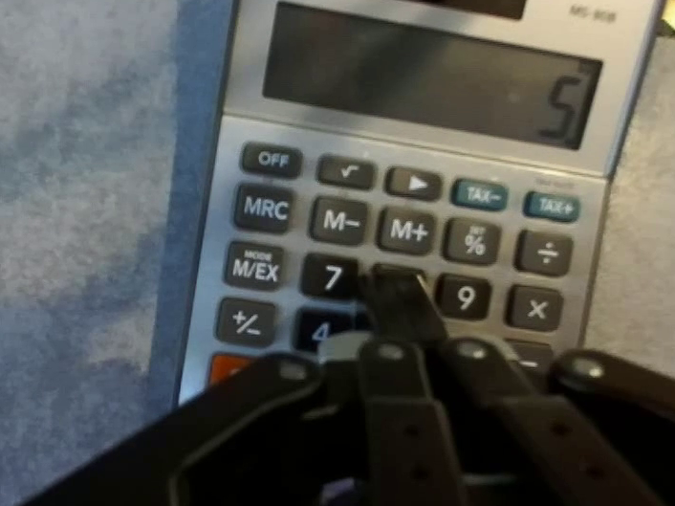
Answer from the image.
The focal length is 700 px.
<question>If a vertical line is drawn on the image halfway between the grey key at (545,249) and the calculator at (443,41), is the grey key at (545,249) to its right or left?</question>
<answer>right</answer>
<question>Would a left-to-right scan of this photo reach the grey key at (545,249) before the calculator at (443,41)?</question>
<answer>no</answer>
